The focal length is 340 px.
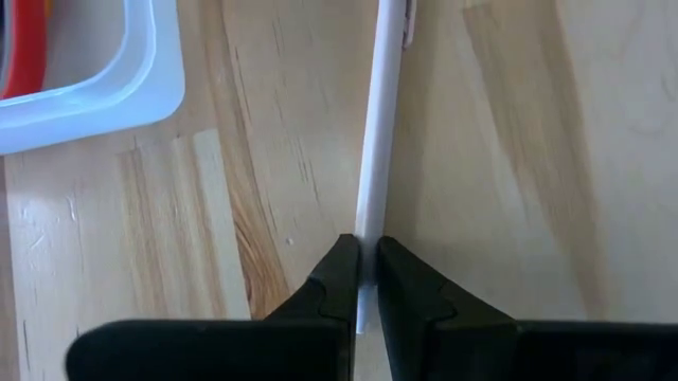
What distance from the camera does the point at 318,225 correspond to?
10.7cm

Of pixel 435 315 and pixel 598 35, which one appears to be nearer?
pixel 435 315

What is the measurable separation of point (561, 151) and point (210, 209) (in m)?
0.11

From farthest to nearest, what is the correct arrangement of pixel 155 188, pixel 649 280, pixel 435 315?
1. pixel 155 188
2. pixel 649 280
3. pixel 435 315

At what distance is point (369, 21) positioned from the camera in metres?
0.11

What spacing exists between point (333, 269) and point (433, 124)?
5.6cm

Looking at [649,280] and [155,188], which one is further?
[155,188]

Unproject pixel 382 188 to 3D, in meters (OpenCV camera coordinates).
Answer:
(0.012, -0.001, 0.104)

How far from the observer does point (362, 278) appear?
102 millimetres

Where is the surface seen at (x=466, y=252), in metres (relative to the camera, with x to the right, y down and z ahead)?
(0.037, 0.017, 0.101)

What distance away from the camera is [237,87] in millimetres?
115

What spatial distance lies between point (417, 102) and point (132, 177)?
99 mm

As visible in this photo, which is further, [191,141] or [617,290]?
[191,141]

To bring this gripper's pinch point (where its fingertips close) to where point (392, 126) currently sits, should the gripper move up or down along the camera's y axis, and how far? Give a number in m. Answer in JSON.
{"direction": "up", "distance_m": 0.040}

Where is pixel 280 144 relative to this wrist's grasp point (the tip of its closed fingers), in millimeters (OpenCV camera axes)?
(-30, -35, 2)

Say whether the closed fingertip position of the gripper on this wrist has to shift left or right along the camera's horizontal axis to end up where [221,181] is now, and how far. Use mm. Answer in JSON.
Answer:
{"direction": "left", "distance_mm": 49}

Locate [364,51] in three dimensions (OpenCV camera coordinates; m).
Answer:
(0.008, -0.046, 0.111)

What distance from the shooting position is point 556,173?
0.10 metres

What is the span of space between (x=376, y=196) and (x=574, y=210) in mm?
57

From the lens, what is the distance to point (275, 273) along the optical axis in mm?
108

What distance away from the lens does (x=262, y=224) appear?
4.31 inches

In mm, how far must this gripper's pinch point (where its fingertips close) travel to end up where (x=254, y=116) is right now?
59

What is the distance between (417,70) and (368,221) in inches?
1.97

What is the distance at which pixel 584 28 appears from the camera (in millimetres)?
102

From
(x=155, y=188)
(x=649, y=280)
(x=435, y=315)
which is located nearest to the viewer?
(x=435, y=315)

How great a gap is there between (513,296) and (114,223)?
130 millimetres

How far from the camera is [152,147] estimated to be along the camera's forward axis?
0.12m
